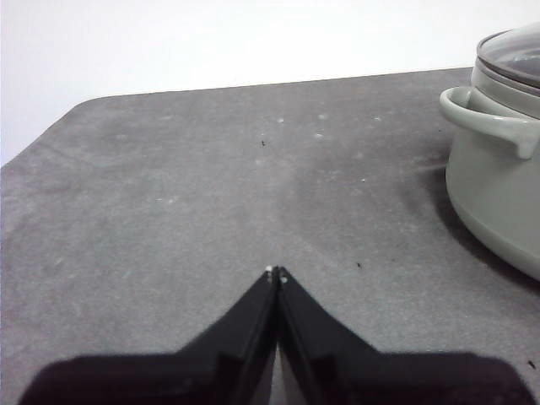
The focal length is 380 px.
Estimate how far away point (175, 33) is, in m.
0.688
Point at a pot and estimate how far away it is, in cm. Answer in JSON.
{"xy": [497, 178], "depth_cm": 25.8}
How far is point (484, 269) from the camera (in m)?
0.293
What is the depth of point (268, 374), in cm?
11.2
